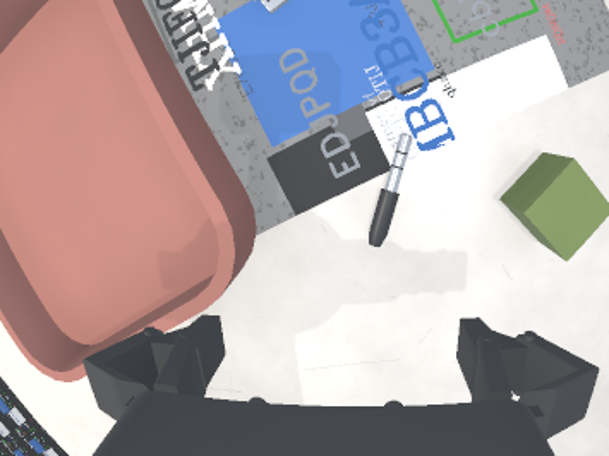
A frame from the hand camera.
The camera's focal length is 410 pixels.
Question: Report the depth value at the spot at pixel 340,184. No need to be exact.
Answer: Roughly 21 centimeters.

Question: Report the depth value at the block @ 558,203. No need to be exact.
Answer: Roughly 16 centimeters.

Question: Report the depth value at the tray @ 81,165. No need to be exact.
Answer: Roughly 22 centimeters.

